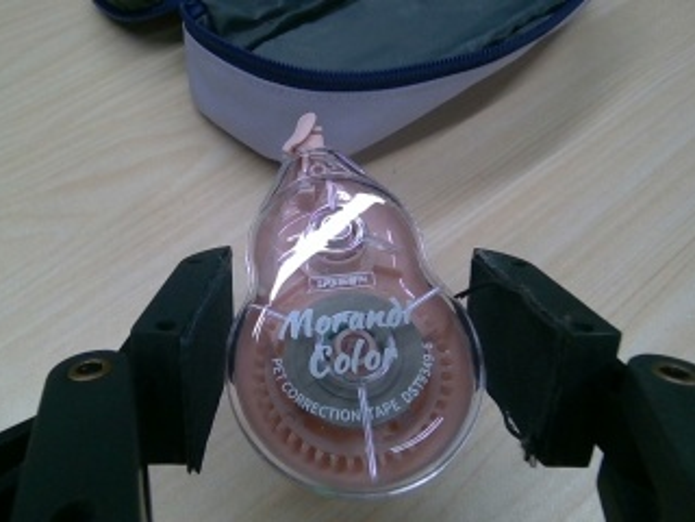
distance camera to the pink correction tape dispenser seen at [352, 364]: 78 mm
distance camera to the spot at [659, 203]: 196 mm
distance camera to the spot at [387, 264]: 86 mm
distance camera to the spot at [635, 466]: 68 mm
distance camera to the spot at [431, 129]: 216 mm
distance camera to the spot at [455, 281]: 174 mm
